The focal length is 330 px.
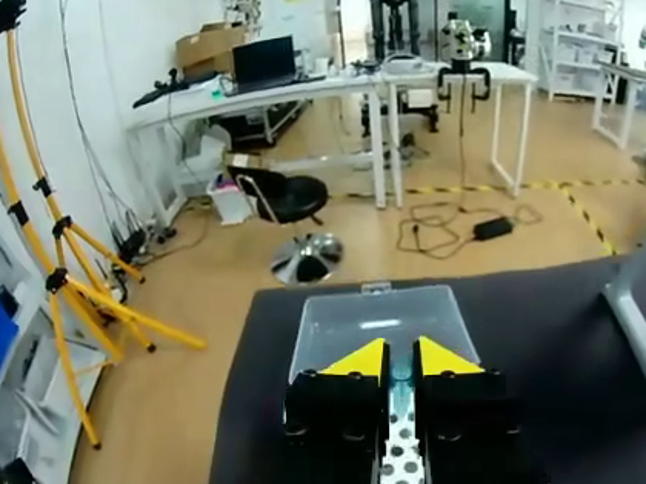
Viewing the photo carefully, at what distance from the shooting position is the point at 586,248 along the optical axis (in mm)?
1240

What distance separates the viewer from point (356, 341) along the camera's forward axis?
0.917 feet

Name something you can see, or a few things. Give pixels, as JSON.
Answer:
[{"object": "clear box", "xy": [376, 315]}]

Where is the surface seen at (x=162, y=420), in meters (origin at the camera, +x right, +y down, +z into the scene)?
(-0.664, 0.682, 1.024)

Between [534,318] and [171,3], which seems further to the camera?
[171,3]

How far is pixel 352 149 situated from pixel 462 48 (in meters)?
1.440

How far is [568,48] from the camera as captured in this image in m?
2.749

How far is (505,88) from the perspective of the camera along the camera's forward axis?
3.640m

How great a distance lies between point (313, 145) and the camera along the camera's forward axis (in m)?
2.811

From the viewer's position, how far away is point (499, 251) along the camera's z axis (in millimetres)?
1384

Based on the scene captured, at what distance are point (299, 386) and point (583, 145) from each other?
3.101 m

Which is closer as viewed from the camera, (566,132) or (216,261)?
(216,261)

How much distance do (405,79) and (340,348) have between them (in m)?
1.390

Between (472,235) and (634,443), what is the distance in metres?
1.481

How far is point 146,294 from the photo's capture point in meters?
1.623

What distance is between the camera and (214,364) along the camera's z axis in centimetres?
121.3

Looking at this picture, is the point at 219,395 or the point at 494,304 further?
the point at 219,395

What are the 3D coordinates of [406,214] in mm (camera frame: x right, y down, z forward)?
(462, -152, 1762)
